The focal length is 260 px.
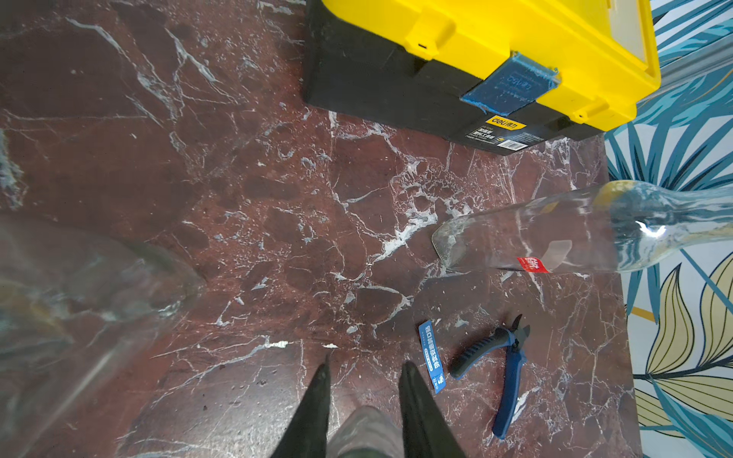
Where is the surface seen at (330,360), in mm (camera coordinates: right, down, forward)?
(-37, 129, 267)

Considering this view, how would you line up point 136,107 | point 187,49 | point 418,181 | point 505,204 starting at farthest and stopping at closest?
point 505,204 → point 418,181 → point 187,49 → point 136,107

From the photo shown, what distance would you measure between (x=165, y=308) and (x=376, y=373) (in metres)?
0.213

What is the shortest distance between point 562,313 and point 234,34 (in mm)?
606

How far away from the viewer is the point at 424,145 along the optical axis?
355mm

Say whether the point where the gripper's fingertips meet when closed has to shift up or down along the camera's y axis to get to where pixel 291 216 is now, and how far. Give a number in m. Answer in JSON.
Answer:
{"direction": "up", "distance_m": 0.062}

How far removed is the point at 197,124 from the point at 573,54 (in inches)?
13.08

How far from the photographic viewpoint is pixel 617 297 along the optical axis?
53.1 cm

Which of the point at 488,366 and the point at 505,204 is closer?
the point at 488,366

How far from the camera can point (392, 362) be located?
0.297m

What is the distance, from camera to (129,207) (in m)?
0.212

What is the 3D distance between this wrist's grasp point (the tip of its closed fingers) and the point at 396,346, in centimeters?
22.4

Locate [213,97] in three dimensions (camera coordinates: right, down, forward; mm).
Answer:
(-147, -119, 249)

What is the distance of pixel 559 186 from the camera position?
485 millimetres

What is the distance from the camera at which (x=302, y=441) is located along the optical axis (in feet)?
0.200

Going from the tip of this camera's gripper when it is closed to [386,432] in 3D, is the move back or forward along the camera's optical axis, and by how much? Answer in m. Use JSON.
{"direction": "back", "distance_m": 0.032}

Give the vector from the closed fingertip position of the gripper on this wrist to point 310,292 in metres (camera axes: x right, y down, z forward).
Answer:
(-0.058, 0.012, 0.171)

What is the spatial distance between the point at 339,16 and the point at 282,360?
26.7 cm

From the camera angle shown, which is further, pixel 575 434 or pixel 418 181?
pixel 575 434

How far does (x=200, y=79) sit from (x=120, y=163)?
0.100m

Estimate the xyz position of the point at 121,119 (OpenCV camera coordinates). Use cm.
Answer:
(-20.6, -8.6, 21.6)

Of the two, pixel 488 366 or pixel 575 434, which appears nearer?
pixel 488 366

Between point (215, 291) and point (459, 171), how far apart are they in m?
0.338

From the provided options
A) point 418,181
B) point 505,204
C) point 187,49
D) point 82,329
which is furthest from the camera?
point 505,204

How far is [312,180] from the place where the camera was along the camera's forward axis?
28.1 cm

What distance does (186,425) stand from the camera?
0.211 meters

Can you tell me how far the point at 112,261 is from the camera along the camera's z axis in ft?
0.669
